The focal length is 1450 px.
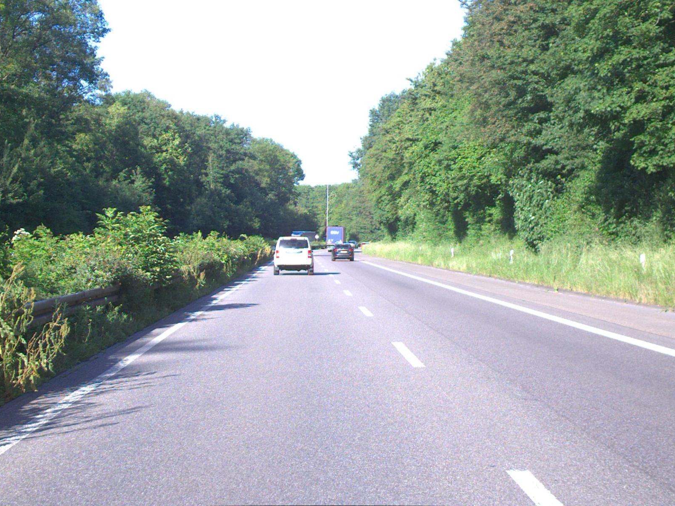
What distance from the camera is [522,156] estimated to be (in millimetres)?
66057

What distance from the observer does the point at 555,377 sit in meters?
16.9

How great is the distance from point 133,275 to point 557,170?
41960 millimetres

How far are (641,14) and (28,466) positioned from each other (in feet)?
115

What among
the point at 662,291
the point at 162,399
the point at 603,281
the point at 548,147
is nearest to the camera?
the point at 162,399

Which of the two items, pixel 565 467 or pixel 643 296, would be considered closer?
pixel 565 467

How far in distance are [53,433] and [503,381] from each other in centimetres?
621

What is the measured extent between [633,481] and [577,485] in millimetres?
451

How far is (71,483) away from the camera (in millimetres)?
9297

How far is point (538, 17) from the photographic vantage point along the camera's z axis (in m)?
63.5

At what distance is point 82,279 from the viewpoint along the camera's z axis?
77.0ft

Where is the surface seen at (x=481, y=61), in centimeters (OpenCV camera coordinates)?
(761, -1002, 7639)

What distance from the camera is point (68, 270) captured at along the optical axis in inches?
989

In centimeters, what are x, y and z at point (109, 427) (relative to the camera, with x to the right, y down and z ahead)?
(-192, 145, 1211)

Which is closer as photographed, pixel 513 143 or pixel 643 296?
pixel 643 296

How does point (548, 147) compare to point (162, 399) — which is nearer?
point (162, 399)

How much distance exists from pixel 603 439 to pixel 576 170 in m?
56.3

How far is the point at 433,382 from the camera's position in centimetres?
1625

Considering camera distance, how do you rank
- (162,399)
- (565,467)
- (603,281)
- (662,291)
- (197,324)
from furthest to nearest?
1. (603,281)
2. (662,291)
3. (197,324)
4. (162,399)
5. (565,467)

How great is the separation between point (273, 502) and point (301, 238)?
185ft

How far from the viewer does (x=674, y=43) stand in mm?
44643

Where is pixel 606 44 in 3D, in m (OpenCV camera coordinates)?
(7.74, -5.97, 41.67)

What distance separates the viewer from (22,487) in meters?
9.08
